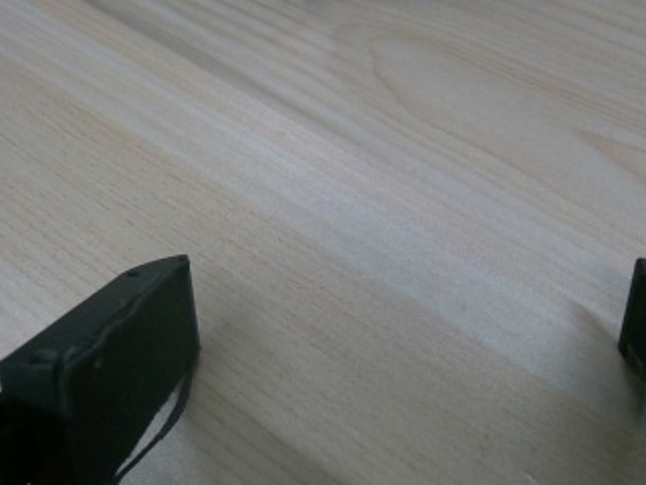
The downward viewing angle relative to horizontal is 62 deg.
